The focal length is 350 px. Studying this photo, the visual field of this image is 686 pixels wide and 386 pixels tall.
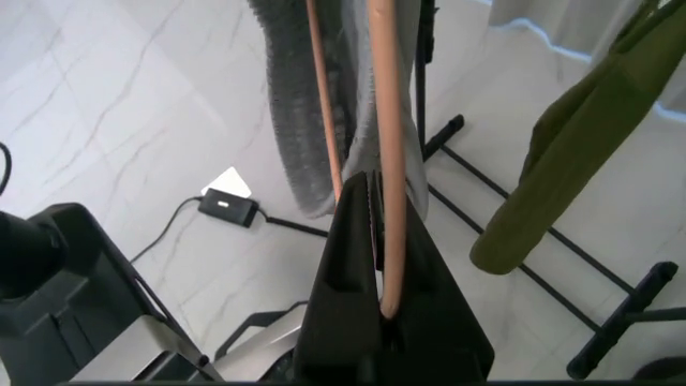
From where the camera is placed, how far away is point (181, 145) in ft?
4.87

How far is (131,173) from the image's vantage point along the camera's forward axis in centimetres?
147.6

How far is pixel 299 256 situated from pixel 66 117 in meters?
1.44

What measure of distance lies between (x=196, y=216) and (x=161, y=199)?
7.54 inches

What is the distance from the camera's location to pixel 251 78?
156.3 cm

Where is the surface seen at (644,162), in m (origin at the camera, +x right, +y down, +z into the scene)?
(0.973, -0.093, 1.073)

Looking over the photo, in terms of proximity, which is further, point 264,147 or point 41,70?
point 41,70

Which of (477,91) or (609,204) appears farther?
(477,91)

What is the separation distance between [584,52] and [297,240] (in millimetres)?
1230

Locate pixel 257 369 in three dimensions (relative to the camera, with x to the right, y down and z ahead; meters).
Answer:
(-0.193, 0.425, 0.822)

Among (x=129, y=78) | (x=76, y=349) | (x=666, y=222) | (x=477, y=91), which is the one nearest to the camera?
(x=76, y=349)

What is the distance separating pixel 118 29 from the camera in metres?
1.90

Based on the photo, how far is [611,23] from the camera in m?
1.07

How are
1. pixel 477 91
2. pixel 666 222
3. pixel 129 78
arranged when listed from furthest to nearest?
pixel 129 78
pixel 477 91
pixel 666 222

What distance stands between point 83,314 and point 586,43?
1564 millimetres

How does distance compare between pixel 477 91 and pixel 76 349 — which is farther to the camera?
pixel 477 91

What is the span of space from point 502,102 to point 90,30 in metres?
2.21

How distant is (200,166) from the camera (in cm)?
142.0

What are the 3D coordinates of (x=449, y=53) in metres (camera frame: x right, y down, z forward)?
(0.451, -0.564, 1.392)

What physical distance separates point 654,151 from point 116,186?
1996mm

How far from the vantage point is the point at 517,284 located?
1018mm

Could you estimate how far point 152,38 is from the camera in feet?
5.94

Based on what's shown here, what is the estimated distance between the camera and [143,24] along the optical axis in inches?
73.93
